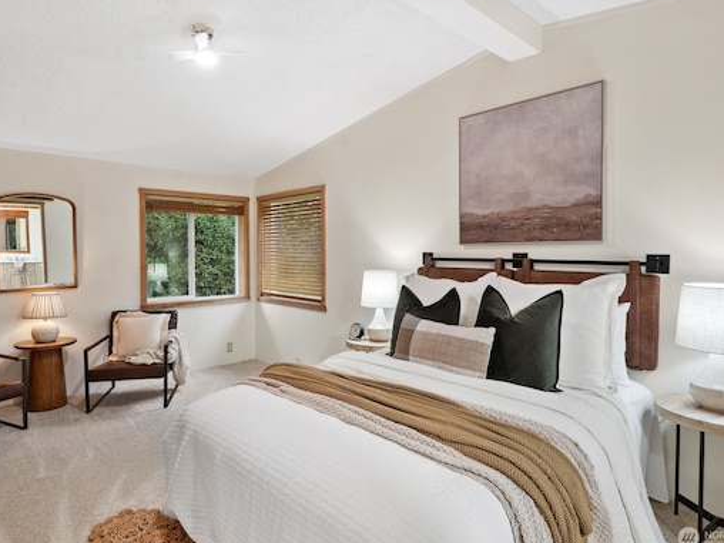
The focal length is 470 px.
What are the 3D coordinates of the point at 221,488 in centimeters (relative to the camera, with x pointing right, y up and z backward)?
(-56, -86, -185)

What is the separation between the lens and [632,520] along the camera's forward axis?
189 centimetres

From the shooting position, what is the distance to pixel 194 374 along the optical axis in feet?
16.0

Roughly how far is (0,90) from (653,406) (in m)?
4.42

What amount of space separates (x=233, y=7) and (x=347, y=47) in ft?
2.69

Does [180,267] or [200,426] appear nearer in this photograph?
[200,426]

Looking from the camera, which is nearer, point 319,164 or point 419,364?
point 419,364

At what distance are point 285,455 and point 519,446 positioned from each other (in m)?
0.82

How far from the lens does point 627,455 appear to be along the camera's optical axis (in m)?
2.07

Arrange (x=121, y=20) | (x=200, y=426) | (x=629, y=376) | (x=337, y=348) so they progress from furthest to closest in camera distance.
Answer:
(x=337, y=348)
(x=629, y=376)
(x=121, y=20)
(x=200, y=426)

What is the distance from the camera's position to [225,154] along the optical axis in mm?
4586

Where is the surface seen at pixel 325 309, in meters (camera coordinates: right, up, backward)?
(-0.37, -0.38, -4.66)

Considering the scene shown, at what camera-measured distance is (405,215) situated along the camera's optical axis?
12.9ft

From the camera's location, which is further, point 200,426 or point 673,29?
point 673,29

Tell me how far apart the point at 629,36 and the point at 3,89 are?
389cm

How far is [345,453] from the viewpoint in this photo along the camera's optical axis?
5.38 feet

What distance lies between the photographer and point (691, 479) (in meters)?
2.69

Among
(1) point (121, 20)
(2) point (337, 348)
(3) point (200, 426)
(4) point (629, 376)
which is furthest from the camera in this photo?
(2) point (337, 348)

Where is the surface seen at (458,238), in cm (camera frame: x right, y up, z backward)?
(72, 25, -361)

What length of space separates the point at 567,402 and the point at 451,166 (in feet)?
6.64

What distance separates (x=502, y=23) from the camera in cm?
267

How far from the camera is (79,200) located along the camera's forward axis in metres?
4.14

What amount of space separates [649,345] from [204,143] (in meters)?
3.78
